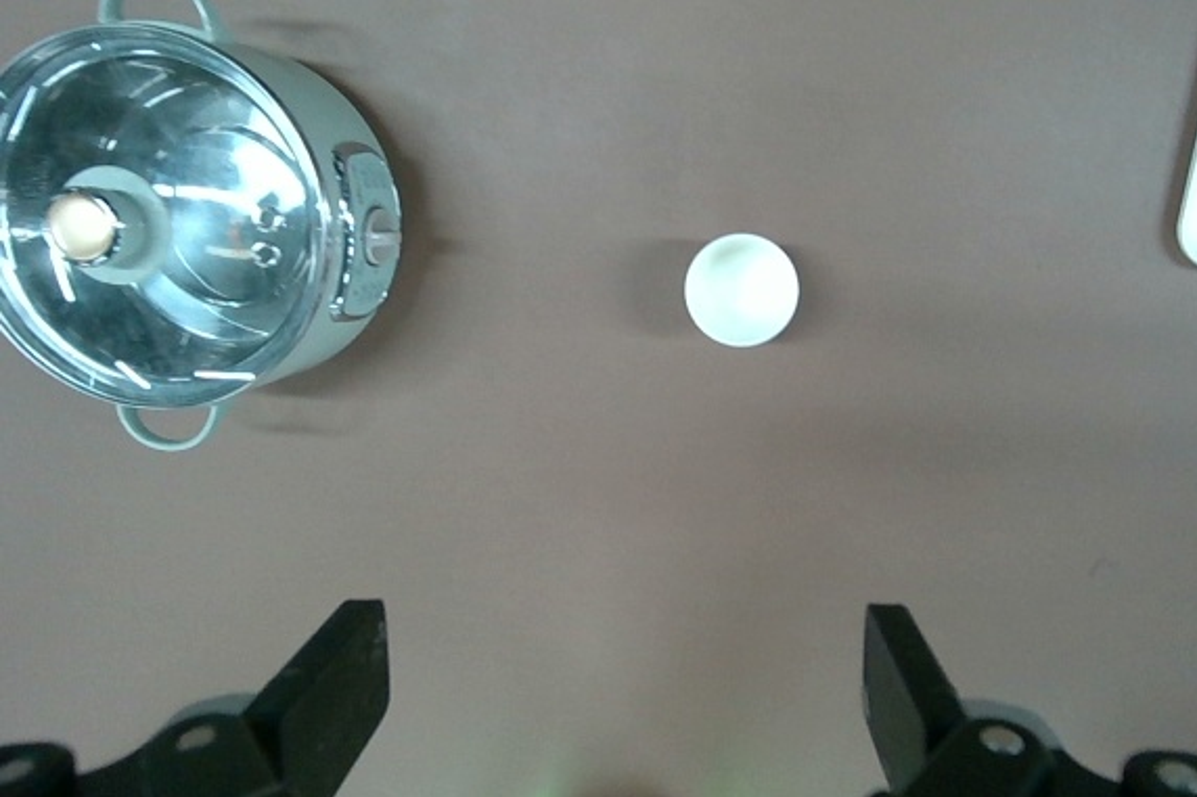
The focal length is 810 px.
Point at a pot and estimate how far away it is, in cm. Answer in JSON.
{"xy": [201, 206], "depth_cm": 58.1}
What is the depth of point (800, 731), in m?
0.707
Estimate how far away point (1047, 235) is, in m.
0.625
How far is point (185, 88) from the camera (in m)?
0.539
